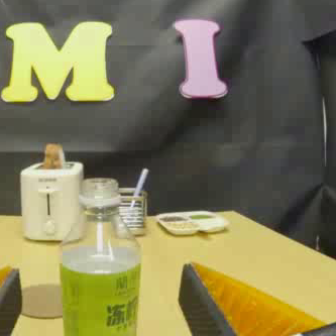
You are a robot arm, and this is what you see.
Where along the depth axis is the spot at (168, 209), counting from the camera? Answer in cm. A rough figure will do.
It's roughly 93 cm from the lens.
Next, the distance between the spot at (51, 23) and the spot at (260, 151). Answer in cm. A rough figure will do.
Roughly 76 cm in a straight line.
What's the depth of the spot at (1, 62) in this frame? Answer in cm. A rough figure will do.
Close to 79 cm.
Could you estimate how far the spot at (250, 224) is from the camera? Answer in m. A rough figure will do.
That's 0.76 m.
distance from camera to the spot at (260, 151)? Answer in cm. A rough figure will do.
About 95 cm from the camera.
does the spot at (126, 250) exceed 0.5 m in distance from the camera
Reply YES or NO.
NO.
